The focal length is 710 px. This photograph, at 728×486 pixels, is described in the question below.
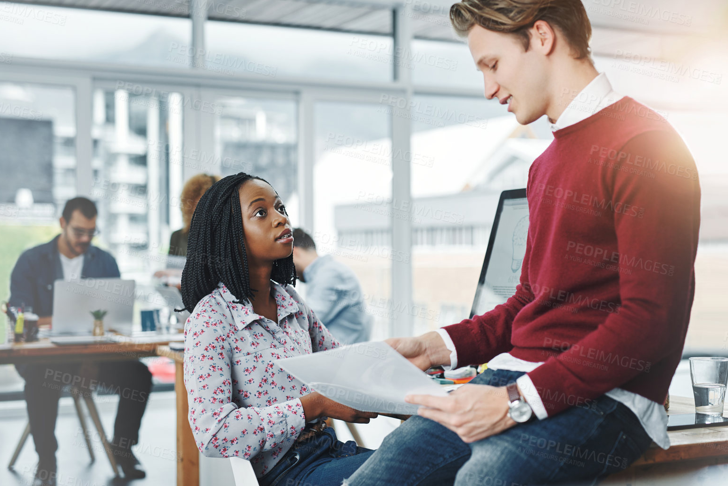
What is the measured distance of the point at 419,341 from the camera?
126 centimetres

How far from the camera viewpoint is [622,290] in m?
0.95

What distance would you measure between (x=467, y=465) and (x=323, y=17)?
16.8ft

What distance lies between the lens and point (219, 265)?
1747mm

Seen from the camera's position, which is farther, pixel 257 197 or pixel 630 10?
pixel 630 10

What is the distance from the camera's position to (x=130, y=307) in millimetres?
3619

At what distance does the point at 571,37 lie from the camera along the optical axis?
109 centimetres

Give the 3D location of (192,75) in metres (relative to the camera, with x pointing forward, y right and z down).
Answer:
(5.13, -1.23, -1.20)

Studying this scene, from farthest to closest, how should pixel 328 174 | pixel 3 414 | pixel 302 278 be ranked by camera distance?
pixel 328 174 > pixel 3 414 > pixel 302 278

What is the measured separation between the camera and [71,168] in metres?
4.85

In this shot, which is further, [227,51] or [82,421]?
[227,51]

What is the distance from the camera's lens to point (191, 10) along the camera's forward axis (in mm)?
5174

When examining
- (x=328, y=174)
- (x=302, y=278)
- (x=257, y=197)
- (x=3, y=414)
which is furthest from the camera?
(x=328, y=174)

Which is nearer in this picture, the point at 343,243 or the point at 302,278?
the point at 302,278

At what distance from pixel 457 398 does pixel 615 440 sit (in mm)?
224

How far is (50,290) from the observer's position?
4209mm

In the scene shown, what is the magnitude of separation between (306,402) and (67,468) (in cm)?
264

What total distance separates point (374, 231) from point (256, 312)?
4.13 meters

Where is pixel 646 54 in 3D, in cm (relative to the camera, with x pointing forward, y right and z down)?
(635, 249, -166)

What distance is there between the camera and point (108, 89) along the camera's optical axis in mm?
4964

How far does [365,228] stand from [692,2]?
3332 millimetres

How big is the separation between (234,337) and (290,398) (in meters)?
0.20

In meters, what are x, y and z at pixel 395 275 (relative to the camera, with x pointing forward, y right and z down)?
(5.93, 0.26, 0.27)
